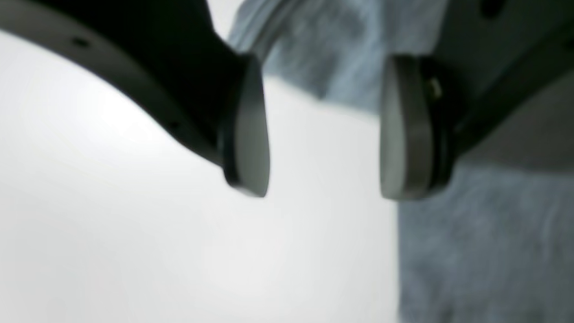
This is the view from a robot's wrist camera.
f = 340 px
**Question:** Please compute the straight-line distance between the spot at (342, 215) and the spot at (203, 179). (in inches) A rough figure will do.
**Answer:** 4

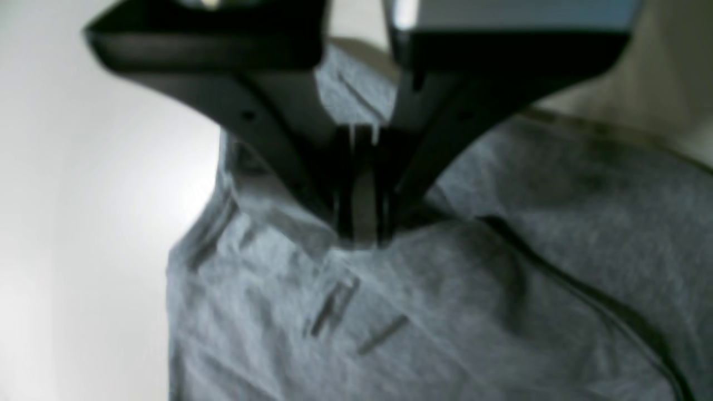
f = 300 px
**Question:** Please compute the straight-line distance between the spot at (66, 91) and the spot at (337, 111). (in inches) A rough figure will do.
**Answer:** 11

